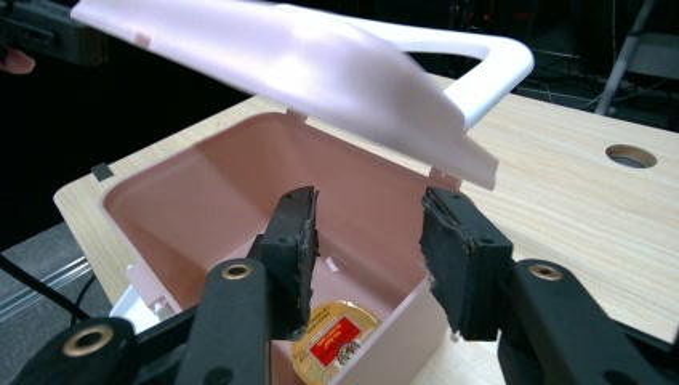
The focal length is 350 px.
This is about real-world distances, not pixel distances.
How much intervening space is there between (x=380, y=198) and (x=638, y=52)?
1.636 metres

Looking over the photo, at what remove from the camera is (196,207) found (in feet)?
0.975

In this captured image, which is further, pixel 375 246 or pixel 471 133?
pixel 471 133

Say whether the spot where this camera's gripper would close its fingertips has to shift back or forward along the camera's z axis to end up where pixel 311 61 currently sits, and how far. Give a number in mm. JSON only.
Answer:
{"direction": "back", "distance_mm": 31}

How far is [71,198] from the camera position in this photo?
1.488 feet

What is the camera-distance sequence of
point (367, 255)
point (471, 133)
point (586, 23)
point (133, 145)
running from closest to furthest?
point (367, 255)
point (471, 133)
point (133, 145)
point (586, 23)

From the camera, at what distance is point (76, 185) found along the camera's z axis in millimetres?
476

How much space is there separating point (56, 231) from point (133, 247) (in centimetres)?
145.3

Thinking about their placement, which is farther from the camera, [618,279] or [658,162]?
[658,162]

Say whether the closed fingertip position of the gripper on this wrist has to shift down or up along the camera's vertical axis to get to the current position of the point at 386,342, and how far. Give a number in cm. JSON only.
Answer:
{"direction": "down", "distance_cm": 6.1}

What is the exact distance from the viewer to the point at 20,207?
1.005 meters

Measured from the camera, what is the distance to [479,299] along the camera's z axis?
0.236 ft

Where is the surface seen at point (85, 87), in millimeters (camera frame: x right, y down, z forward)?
(-726, -300, 990)

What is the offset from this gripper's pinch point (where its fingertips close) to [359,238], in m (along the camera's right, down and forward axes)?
(0.010, 0.036, 0.213)

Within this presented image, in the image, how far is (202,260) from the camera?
12.87 inches

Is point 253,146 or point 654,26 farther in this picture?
point 654,26

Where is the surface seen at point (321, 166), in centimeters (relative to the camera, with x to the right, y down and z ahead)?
(-1.6, -2.3, 31.4)

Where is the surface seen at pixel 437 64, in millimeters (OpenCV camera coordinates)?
(485, -621, 1700)

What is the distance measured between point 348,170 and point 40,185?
1.142m

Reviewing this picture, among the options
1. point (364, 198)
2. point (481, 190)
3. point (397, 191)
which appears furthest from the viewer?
point (481, 190)

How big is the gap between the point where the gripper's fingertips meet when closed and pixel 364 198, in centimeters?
18.3

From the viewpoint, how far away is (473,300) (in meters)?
0.072

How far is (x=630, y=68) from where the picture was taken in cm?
138.9

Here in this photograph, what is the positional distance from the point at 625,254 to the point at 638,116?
66.80 inches

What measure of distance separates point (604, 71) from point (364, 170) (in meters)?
2.108

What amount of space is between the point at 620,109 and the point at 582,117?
4.911ft

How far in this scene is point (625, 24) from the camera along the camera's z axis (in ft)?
4.741
